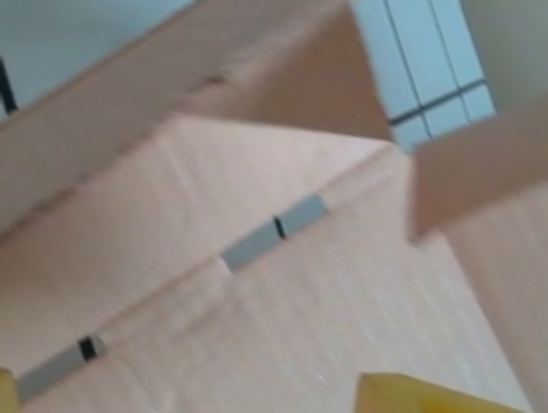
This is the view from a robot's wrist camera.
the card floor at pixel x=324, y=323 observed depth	0.126 metres.
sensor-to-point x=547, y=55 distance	0.618 metres.
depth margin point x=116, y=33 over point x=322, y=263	0.066 metres.
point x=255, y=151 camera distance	0.113 metres.
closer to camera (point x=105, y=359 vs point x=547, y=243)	Point x=105, y=359.
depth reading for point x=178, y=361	0.115 metres.
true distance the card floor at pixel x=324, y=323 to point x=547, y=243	0.042 metres.
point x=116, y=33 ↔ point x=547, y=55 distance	0.511 metres.
